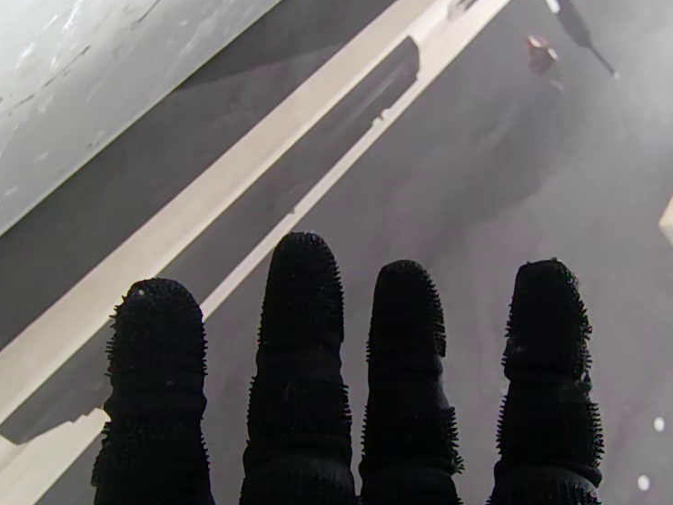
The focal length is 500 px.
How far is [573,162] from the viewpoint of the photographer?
0.712 metres

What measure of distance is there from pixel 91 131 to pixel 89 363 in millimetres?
195

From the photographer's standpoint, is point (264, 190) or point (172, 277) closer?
point (172, 277)

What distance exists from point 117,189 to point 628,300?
688 millimetres

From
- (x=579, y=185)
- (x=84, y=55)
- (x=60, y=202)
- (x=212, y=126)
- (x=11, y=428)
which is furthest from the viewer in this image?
(x=579, y=185)

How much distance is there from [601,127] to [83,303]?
28.92 inches

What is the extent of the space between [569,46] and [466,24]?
19.1 cm

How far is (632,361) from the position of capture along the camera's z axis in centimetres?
68.3

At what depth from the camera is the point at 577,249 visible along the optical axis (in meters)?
0.687

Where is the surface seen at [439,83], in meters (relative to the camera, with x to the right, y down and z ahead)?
(0.137, -0.223, 0.655)

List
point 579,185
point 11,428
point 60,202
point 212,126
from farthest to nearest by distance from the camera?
point 579,185 > point 212,126 > point 60,202 > point 11,428

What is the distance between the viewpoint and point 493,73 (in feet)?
2.260

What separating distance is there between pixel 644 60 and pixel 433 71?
17.03 inches

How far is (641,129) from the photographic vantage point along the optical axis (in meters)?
0.773

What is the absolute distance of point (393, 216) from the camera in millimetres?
597

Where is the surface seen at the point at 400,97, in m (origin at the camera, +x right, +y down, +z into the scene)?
(0.082, -0.194, 0.631)

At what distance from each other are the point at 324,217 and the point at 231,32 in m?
0.209

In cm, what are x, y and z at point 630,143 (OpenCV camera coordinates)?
(47.8, -17.9, 76.0)

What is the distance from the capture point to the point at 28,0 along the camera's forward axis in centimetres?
28.5

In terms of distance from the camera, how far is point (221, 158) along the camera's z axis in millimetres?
536

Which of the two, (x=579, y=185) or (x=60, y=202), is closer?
(x=60, y=202)

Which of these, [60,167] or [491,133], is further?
[491,133]

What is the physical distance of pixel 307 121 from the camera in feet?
1.908
